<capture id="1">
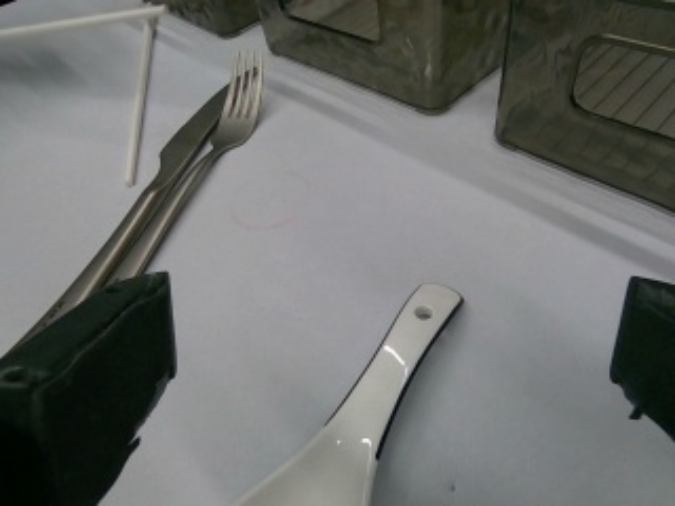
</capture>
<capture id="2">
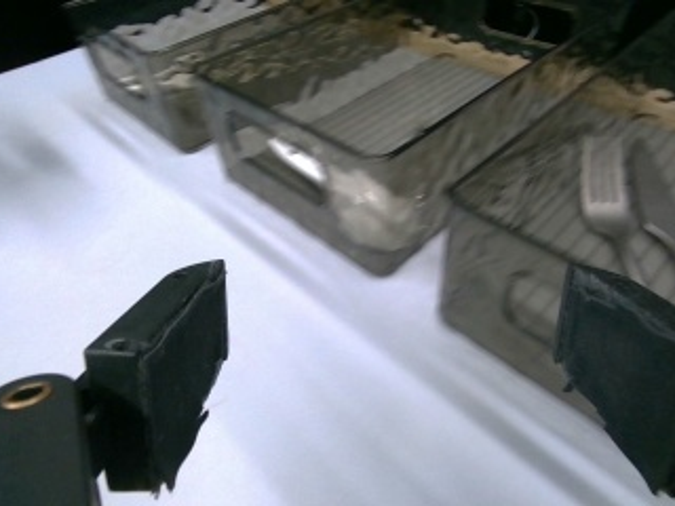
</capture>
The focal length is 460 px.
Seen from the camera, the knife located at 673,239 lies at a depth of 24 centimetres.
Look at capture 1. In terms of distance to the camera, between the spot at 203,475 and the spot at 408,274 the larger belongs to the spot at 408,274.
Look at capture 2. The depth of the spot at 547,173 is 25 centimetres.
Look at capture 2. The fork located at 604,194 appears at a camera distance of 27 centimetres.
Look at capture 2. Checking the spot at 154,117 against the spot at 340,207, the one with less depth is the spot at 340,207.
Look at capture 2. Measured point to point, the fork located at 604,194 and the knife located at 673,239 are 5 centimetres apart.
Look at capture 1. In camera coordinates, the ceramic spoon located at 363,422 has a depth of 14 centimetres.
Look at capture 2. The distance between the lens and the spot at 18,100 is 43 centimetres.
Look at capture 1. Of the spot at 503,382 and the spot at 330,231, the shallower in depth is the spot at 503,382.
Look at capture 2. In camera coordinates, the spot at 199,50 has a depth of 30 centimetres.
